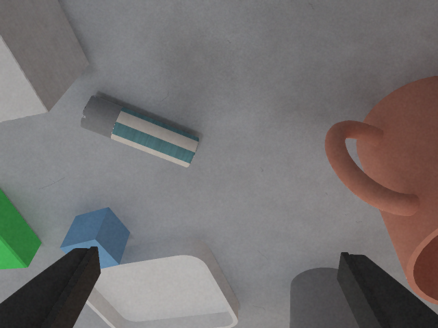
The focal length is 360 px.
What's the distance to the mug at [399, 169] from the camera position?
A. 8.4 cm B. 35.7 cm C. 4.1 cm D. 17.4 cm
D. 17.4 cm
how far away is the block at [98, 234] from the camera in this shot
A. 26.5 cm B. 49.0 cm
A. 26.5 cm
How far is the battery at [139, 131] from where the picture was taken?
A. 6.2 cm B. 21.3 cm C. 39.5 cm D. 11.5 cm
B. 21.3 cm
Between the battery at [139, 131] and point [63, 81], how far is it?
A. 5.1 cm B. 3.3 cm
A. 5.1 cm
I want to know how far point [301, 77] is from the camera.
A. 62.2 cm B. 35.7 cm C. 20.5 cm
C. 20.5 cm
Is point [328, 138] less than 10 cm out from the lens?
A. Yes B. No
B. No
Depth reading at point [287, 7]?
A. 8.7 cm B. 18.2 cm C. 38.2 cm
B. 18.2 cm
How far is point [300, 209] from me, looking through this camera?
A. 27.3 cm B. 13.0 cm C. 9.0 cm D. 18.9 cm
A. 27.3 cm
